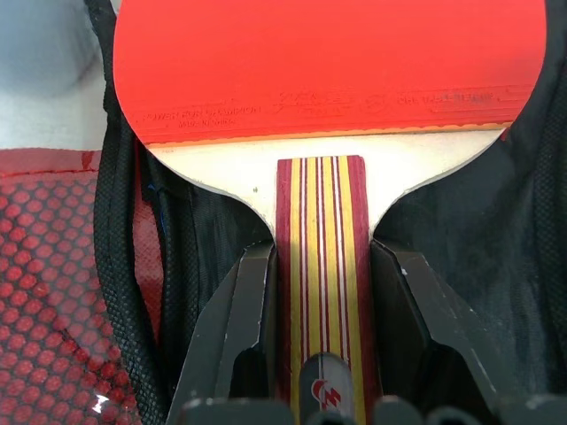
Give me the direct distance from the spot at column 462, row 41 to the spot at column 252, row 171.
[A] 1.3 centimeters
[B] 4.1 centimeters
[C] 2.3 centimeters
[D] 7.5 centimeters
D
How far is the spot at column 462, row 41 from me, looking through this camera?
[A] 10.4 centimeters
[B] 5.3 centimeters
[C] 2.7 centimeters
A
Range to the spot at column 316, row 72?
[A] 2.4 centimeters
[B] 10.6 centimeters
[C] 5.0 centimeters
B
